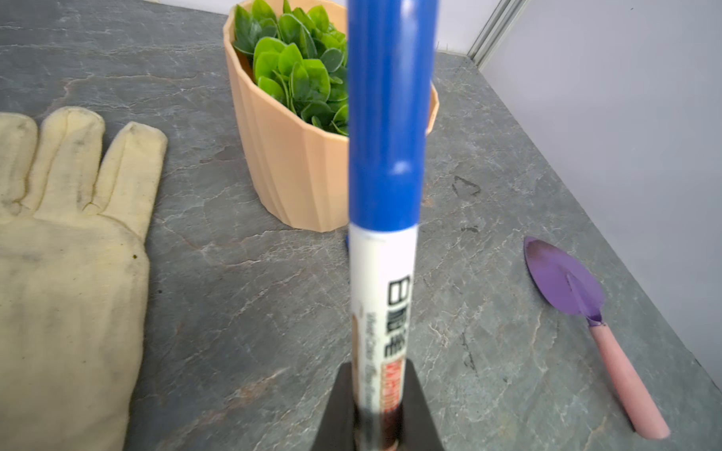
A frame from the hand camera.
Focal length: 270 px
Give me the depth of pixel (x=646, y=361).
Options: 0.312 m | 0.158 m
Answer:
0.312 m
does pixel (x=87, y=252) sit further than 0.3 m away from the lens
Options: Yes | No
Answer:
No
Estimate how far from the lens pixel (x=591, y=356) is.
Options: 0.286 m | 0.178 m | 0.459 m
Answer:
0.286 m
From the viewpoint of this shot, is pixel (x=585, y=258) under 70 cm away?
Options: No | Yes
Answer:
Yes
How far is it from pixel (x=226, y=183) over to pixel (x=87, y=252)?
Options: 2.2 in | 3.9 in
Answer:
3.9 in
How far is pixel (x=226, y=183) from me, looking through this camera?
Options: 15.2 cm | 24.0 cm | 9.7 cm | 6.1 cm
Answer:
24.0 cm
